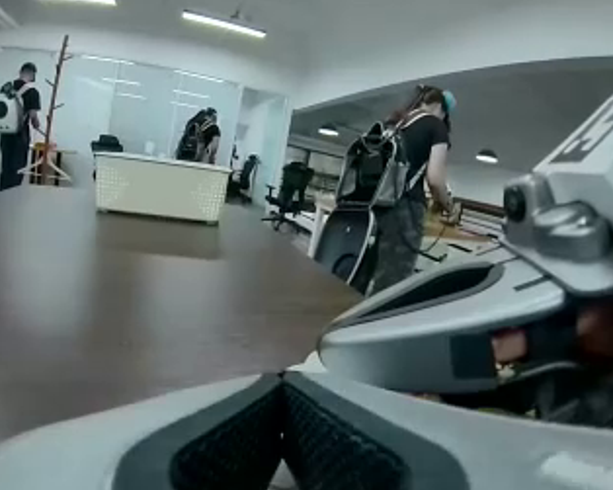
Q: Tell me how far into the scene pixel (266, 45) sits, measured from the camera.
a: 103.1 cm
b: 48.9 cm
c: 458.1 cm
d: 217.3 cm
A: c
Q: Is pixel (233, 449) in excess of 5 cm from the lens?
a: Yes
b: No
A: a
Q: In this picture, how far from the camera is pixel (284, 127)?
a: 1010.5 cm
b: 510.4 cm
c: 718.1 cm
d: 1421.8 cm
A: b
